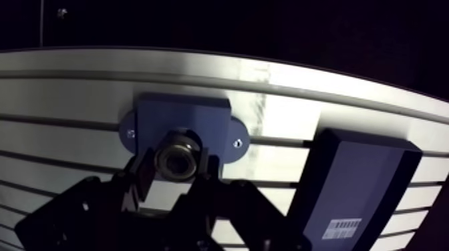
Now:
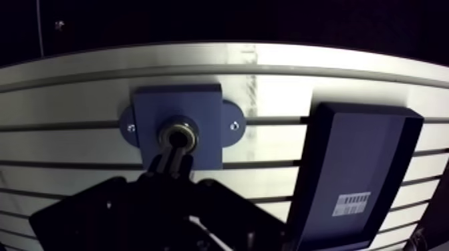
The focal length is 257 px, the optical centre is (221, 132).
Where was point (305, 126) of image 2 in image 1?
[307, 150]
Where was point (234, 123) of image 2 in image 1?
[237, 141]
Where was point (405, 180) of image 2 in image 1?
[397, 209]
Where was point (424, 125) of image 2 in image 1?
[422, 158]
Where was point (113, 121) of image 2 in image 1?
[113, 124]
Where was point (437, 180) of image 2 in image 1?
[426, 211]
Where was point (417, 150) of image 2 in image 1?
[412, 181]
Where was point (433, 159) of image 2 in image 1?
[426, 191]
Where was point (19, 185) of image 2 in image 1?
[6, 176]
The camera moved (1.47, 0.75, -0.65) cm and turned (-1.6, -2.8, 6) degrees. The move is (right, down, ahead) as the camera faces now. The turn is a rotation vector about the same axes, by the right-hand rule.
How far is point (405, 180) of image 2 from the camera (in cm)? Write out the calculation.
Same point in image 1: (397, 209)
Lens distortion: too large to triangulate
Depth by eye ~ 29.3 cm
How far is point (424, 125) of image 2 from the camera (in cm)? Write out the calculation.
Same point in image 1: (422, 158)
Lens distortion: too large to triangulate
Depth by eye ~ 25.6 cm
